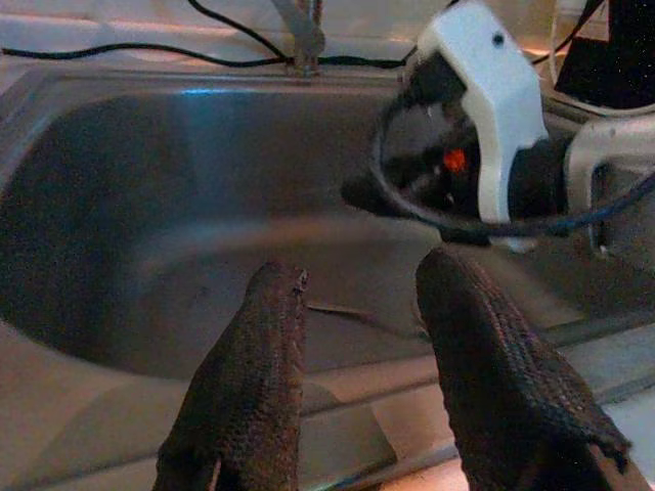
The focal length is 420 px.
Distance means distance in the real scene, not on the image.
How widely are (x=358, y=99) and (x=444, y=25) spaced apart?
11.09 inches

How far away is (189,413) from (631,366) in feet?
0.455

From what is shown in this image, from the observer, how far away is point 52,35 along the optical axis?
1.286 ft

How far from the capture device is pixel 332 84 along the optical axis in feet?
1.454

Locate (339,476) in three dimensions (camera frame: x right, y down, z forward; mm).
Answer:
(2, 52, 93)

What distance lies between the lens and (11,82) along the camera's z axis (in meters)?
0.334

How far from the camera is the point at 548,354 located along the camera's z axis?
65mm

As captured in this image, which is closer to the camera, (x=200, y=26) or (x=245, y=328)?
(x=245, y=328)

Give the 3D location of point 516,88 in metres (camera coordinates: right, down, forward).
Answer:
(0.083, -0.071, 0.181)

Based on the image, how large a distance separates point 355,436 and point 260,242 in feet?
1.250

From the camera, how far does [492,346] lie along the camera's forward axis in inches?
2.69

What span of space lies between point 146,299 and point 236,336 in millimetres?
340

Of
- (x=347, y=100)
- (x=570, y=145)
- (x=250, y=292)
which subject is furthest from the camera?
(x=347, y=100)

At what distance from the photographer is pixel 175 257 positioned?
0.421m

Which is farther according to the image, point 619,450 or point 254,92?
point 254,92

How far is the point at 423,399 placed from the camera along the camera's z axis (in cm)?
11.1

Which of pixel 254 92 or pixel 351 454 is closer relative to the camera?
pixel 351 454

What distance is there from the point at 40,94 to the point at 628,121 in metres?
0.386

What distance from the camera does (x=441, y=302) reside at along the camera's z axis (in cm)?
9.1

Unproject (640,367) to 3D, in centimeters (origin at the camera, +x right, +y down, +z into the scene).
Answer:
(10.1, 3.9, 13.1)

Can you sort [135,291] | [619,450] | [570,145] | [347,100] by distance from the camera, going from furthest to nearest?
[347,100], [135,291], [570,145], [619,450]

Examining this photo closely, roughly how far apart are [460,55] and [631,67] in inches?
14.83

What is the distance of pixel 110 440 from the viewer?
0.096 m
